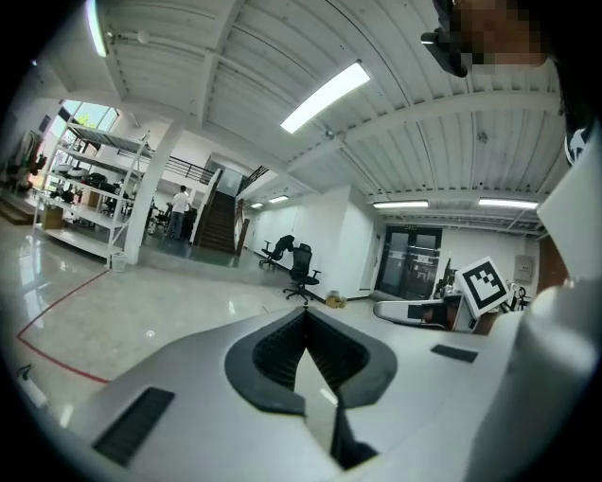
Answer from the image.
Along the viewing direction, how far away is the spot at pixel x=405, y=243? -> Maybe 4032 millimetres.
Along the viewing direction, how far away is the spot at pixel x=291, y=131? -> Maybe 1565 millimetres.
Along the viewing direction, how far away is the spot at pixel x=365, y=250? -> Maybe 3720 millimetres.
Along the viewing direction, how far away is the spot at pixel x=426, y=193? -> Maybe 2328 millimetres.
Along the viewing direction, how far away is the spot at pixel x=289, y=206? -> Maybe 4888 millimetres.
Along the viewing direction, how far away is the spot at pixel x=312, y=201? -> Maybe 3984 millimetres.
